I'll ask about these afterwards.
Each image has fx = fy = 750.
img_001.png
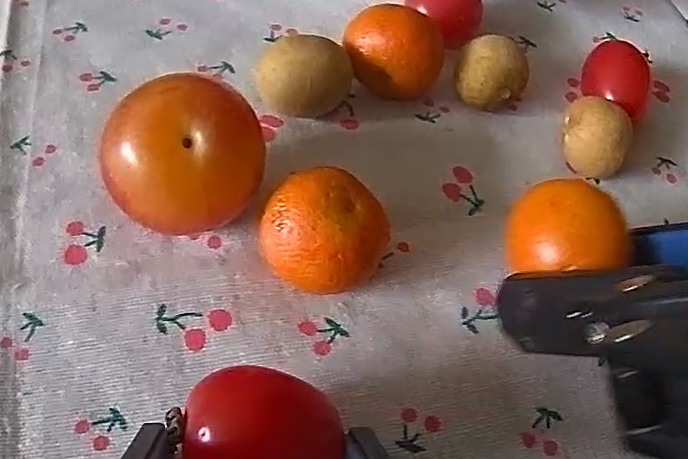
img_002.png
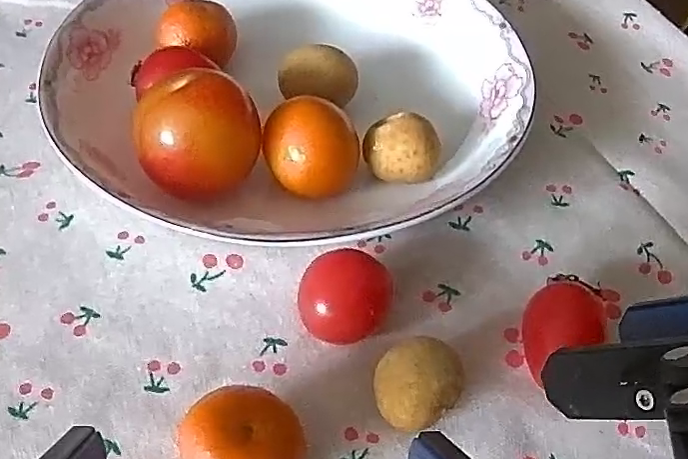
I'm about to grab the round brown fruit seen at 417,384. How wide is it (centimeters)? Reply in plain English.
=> I'd put it at 2.6 cm.
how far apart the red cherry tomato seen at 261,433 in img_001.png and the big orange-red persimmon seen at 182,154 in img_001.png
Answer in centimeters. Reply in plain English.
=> The distance is about 7.1 cm.
